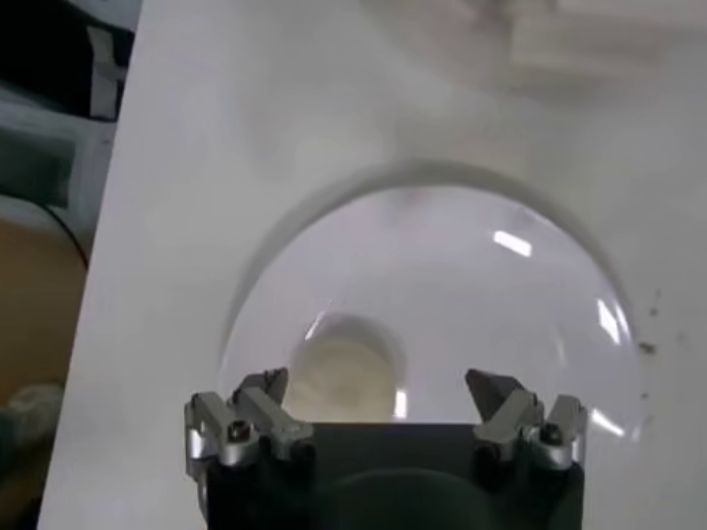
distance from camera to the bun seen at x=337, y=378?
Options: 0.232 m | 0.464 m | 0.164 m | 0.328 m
0.328 m

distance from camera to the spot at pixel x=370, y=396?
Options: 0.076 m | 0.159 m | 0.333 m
0.333 m

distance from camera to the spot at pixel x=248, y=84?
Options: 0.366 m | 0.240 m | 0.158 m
0.366 m

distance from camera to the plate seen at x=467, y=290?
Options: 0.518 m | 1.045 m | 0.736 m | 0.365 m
0.365 m

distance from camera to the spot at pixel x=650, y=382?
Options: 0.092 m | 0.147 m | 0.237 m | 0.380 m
0.380 m

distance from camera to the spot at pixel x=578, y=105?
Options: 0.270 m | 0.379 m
0.379 m

